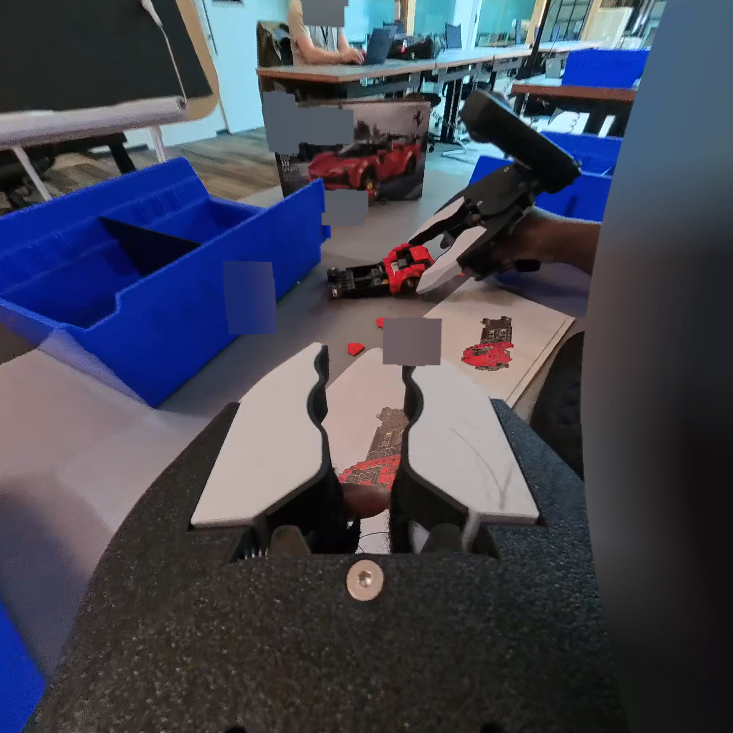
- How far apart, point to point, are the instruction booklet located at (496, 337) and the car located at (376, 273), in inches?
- About 6.1 inches.
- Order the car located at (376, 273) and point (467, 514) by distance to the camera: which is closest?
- Point (467, 514).
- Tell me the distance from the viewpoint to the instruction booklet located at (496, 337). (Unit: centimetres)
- About 31.8 centimetres.
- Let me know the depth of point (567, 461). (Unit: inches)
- About 8.3 inches.
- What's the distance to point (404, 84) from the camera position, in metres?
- About 2.371 metres.
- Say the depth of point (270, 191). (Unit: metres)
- About 0.641 metres.
